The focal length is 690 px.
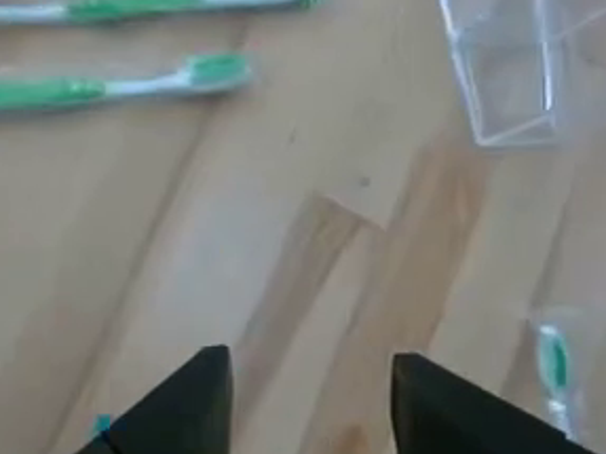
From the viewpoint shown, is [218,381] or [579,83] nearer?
[218,381]

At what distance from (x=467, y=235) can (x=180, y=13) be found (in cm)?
17.3

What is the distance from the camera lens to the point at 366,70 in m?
0.339

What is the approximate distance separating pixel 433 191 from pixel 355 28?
88 millimetres

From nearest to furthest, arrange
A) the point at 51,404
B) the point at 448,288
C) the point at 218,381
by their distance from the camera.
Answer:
the point at 218,381, the point at 51,404, the point at 448,288

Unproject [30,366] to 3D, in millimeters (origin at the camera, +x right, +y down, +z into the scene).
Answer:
(-112, 57, 270)

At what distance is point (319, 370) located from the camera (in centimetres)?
31.0

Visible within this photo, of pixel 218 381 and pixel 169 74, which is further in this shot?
pixel 169 74

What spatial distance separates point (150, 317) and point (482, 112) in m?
0.196

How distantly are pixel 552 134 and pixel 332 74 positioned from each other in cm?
12.4

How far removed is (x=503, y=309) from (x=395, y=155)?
0.307 ft

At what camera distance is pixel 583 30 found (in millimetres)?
386

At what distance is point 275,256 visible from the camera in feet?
1.020

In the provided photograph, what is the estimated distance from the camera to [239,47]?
0.319m

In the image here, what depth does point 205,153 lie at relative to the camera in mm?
307

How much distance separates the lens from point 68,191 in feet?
0.932

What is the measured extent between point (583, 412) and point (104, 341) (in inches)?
9.51

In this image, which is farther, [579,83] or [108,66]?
[579,83]

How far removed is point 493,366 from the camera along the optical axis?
339 millimetres

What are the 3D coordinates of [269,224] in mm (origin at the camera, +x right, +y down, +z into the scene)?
(-16, -1, 312)

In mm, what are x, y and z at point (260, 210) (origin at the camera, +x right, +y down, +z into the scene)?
(-20, -7, 311)

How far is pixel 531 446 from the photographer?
0.074 m

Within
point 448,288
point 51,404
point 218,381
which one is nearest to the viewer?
point 218,381
